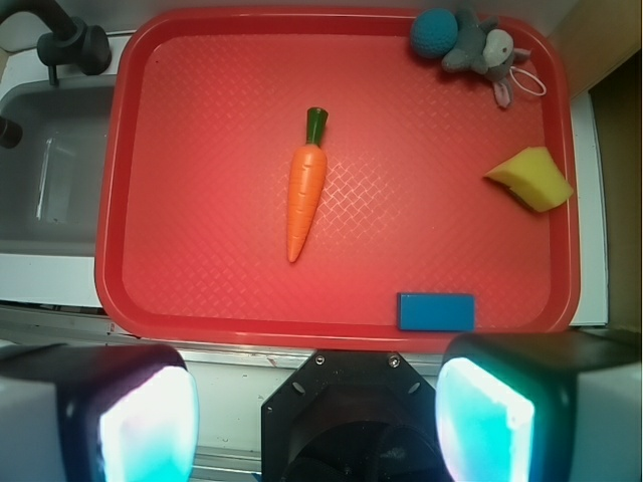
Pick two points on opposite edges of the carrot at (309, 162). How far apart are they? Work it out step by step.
Actual span ≈ 13.5 cm
Edge pixels: (295, 260), (317, 108)
Span in pixels = sqrt((317 - 295)^2 + (260 - 108)^2) = 154 px
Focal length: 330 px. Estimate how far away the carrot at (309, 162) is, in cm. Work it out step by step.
Distance from the camera = focal length * actual span / span in pixels = 330 * 13.5 / 154 = 28.9 cm
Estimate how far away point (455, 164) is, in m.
0.30
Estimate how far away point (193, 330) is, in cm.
28.0
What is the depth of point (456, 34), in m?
0.28
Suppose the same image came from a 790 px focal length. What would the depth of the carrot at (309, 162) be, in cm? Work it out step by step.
Distance from the camera = focal length * actual span / span in pixels = 790 * 13.5 / 154 = 69.3 cm
